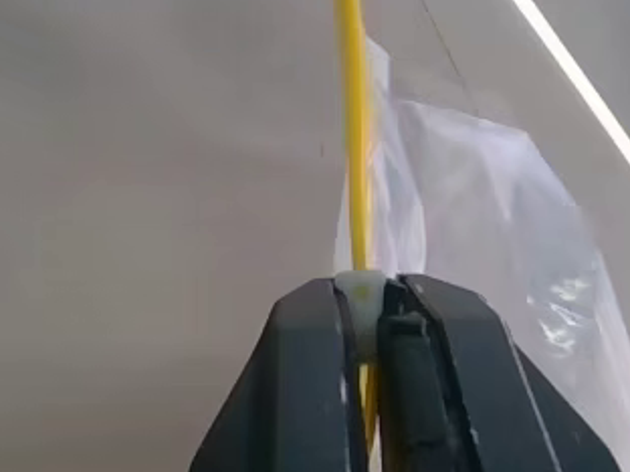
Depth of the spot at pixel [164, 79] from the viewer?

235 mm.

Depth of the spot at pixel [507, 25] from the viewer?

392 mm.

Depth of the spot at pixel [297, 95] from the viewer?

265 mm.

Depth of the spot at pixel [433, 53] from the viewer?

334 mm.

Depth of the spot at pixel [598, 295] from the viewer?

285 mm.

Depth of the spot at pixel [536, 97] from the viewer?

370 mm.

